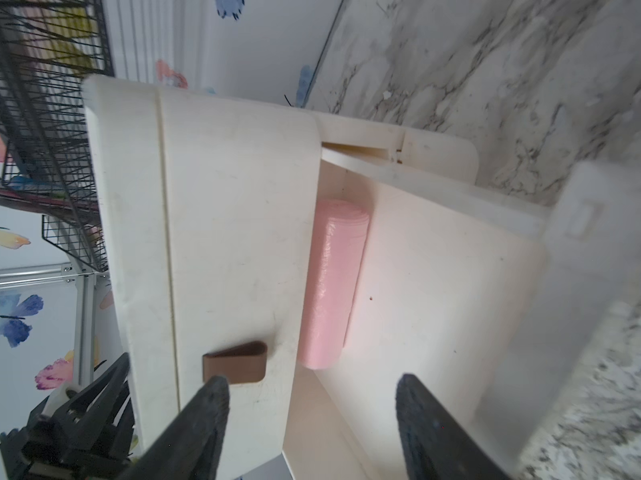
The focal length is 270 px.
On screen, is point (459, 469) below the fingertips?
Yes.
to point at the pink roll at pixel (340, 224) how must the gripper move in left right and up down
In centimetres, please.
Go 2.5 centimeters to the right and 1.1 centimeters up.
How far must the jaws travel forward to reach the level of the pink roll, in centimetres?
Estimated 11.2 centimeters.
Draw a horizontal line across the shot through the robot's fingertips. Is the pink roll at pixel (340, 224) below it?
No.
